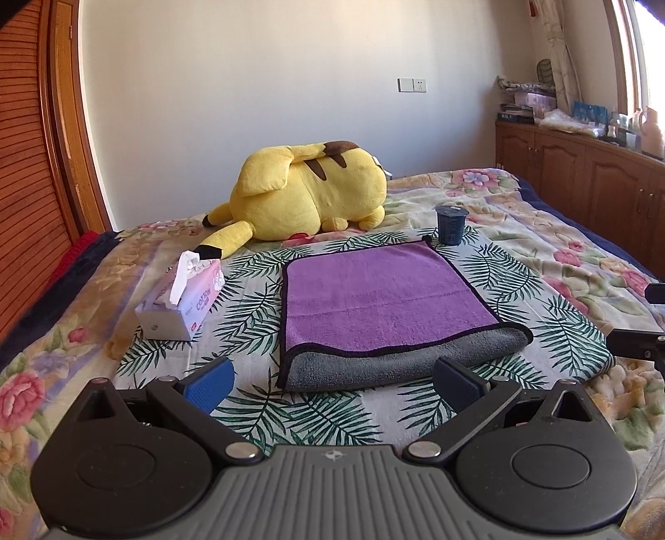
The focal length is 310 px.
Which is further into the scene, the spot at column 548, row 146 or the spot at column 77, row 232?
the spot at column 548, row 146
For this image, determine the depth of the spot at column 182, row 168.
151 cm
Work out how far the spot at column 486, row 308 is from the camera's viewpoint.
40 cm
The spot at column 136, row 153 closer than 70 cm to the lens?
no
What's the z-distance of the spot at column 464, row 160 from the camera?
171 cm
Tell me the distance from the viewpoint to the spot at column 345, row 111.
149 cm
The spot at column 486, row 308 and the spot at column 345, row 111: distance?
149 cm
